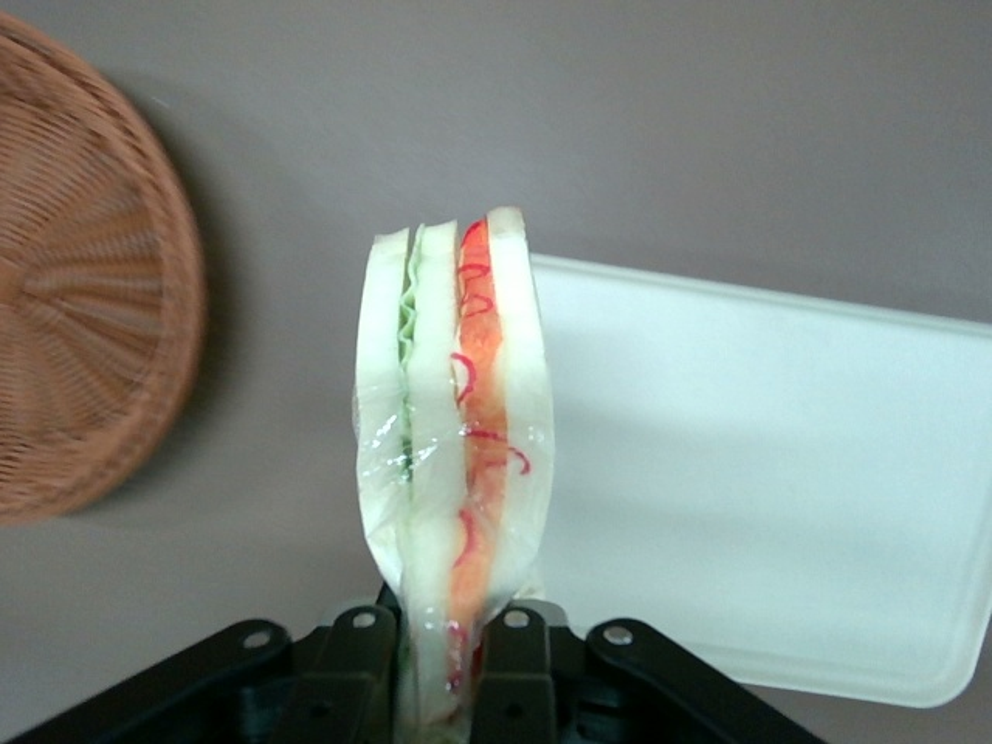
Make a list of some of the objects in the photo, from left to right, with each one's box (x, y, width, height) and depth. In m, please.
brown wicker basket: [0, 12, 205, 512]; 0.376 m
white plastic tray: [535, 256, 457, 451]; 0.399 m

